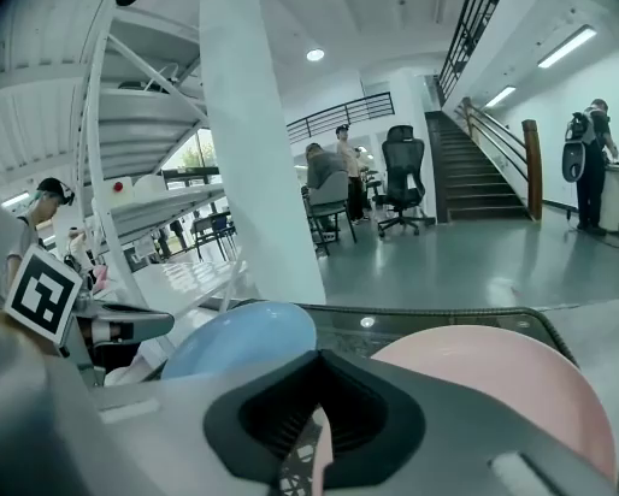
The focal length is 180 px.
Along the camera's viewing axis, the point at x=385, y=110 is 188.4 inches out.
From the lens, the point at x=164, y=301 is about 26.7 inches away.
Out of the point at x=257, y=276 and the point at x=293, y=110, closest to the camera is the point at x=257, y=276.
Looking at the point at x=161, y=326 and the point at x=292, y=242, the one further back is the point at x=292, y=242.
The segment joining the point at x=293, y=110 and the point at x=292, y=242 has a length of 277.4 inches.
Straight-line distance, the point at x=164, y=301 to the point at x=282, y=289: 21.4 inches.
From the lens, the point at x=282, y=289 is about 30.1 inches away.
